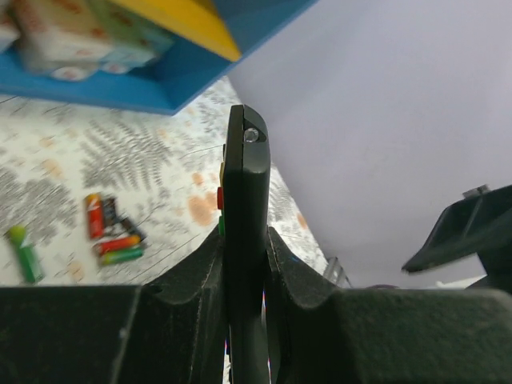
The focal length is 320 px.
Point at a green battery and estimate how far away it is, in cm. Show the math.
Location: (125, 255)
Opposite edges: (99, 260), (143, 252)
Size in the image = √((143 - 99)² + (260 - 252)²) = 45 px
Physical size ≈ 4.1 cm
Depth = focal length × physical size / size in the image = 320 × 4.1 / 45 = 29.2 cm
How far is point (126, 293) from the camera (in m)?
0.034
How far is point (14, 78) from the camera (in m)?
0.273
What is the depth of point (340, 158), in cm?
75.6
